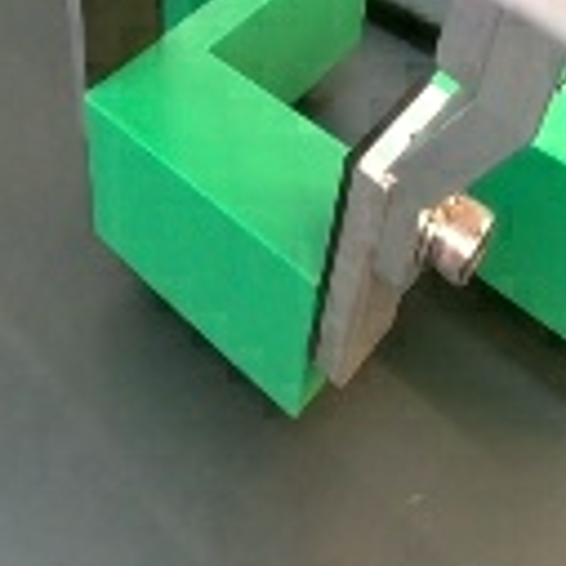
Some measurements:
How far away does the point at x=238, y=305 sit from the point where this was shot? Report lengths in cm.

Roughly 14.9 cm from the viewpoint.

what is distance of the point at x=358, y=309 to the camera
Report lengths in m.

It's about 0.131 m away.

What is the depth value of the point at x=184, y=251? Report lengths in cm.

Roughly 15.4 cm.

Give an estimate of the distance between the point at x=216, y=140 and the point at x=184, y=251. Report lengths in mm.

My estimate is 19 mm.

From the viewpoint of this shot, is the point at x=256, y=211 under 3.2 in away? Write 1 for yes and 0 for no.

0

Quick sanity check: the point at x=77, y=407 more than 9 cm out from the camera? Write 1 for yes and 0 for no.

1

